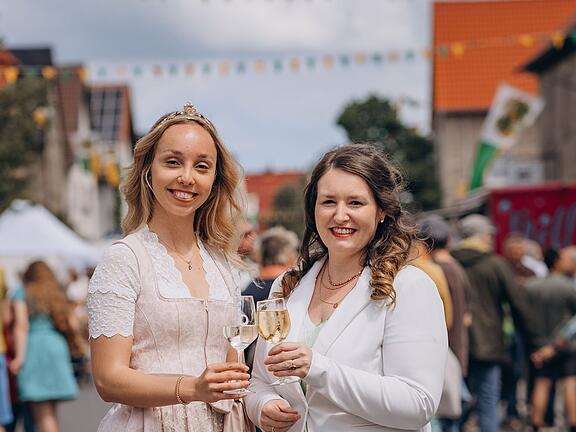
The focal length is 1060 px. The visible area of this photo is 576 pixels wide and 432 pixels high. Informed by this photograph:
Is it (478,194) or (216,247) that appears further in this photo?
(478,194)

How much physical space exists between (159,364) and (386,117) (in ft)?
183

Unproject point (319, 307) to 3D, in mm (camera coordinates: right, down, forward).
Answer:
(109, 317, 3662)

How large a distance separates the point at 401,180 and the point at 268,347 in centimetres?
79

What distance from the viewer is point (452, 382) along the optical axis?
297 inches

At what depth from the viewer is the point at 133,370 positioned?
331 cm

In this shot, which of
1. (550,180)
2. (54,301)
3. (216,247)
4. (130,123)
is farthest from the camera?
(130,123)

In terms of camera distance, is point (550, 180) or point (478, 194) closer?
point (478, 194)

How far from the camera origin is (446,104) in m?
53.8

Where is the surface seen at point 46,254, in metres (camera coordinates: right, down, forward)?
(-4.31, 0.69, 18.78)

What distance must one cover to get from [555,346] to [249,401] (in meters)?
6.75

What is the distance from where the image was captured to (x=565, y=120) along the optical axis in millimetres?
33826

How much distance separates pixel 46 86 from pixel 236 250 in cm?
2086

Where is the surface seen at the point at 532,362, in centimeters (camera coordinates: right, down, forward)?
(246, 148, 1066)

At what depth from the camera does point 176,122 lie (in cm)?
358

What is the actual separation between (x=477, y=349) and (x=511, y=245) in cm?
280

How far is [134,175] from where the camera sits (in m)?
3.65

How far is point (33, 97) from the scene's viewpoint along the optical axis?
23.5 meters

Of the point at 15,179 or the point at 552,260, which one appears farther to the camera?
the point at 15,179

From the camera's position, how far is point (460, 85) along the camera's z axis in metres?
55.0

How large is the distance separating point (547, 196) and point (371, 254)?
12.9 meters

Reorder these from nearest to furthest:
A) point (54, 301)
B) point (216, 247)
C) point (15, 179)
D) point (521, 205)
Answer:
point (216, 247) → point (54, 301) → point (521, 205) → point (15, 179)

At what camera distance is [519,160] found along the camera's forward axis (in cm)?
4854
